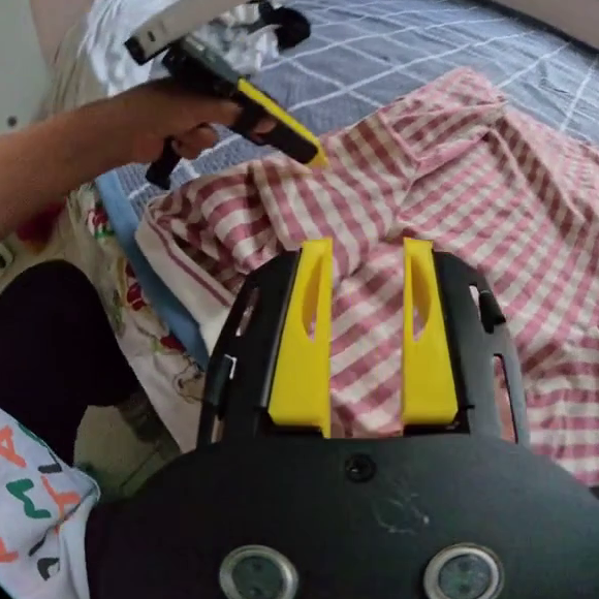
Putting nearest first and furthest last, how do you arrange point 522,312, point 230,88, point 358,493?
point 358,493 → point 230,88 → point 522,312

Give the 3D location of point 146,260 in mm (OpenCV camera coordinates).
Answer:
(-159, -33, 283)

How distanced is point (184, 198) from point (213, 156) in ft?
0.41

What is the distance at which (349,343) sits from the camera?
0.23m

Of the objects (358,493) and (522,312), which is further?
(522,312)

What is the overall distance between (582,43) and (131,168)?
191.3cm

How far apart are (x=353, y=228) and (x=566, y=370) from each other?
0.773ft

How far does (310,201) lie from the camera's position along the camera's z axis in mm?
267

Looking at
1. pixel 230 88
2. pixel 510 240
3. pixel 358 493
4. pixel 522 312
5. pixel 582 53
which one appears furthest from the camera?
pixel 582 53

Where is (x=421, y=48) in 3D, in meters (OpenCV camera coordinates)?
(0.265, -0.614, 0.486)

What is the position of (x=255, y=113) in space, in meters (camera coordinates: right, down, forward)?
(-0.040, -0.133, 0.187)

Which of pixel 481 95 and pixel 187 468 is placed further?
pixel 481 95

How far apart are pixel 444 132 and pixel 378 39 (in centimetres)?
46.0

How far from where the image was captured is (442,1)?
30.74 inches

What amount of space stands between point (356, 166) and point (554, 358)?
0.915 feet

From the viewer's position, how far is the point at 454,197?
0.963ft

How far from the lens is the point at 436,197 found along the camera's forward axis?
298 millimetres

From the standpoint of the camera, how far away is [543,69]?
454 millimetres

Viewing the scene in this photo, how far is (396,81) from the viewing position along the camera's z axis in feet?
1.36

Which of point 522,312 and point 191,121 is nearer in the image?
point 191,121

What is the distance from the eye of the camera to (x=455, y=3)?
771mm

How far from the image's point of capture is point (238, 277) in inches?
10.20

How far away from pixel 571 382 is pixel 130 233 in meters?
0.46
